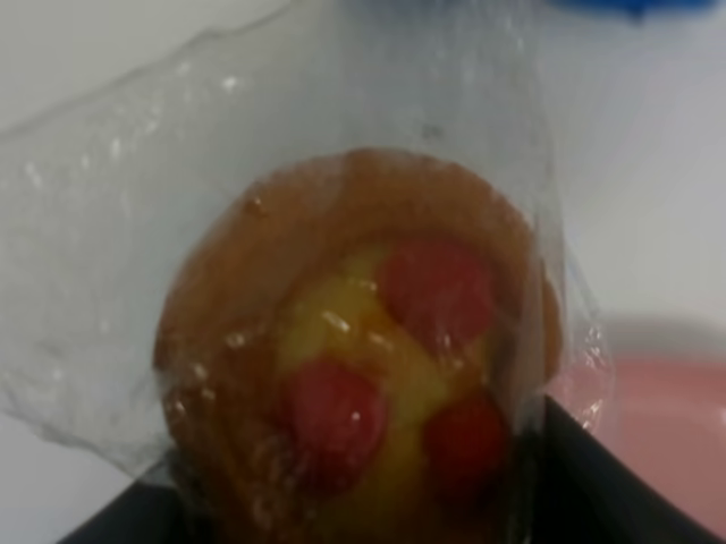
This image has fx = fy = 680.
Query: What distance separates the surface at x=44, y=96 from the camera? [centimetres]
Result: ~27.0 cm
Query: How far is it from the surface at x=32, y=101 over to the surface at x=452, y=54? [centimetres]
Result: ~16.9 cm
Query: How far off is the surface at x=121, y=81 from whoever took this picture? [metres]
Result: ~0.278 m
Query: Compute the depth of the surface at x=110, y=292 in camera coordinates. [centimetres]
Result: ~26.8 cm
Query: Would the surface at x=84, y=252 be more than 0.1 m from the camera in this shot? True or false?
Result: true
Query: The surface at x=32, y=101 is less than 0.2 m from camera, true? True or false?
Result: false
